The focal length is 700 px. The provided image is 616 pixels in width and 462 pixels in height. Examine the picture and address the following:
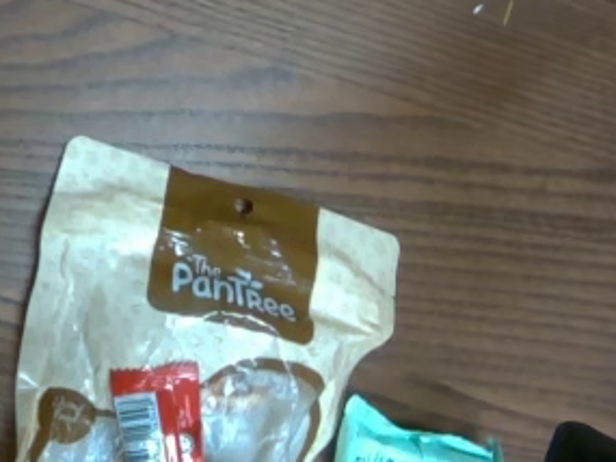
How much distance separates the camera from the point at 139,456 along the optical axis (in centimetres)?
25.4

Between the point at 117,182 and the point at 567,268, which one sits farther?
the point at 567,268

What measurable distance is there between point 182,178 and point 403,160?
106 mm

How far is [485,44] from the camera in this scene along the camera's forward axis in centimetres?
35.6

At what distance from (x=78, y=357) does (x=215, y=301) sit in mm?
56

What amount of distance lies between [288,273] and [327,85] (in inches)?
3.52

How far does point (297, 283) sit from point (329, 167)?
60mm

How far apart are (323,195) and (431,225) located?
0.183 ft

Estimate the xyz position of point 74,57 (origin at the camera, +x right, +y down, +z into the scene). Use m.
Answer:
(-0.095, -0.071, 0.273)

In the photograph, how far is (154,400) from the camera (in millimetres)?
259

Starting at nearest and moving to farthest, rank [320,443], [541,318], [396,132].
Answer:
[320,443], [396,132], [541,318]

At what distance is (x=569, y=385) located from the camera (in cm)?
37.4

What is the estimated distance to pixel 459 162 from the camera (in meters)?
0.349

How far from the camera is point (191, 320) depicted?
26.4cm

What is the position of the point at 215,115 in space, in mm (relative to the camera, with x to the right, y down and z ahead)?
(-40, -50, 299)

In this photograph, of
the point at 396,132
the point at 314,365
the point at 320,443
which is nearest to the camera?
the point at 314,365

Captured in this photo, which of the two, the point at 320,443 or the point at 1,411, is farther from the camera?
the point at 320,443

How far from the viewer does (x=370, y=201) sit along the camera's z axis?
1.082 feet

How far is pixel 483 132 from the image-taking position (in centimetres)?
35.5

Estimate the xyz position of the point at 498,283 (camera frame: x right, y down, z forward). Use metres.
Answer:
(0.087, 0.025, 0.358)

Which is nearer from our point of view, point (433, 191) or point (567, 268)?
point (433, 191)

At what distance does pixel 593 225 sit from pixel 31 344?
27.7cm

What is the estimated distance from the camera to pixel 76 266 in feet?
0.839
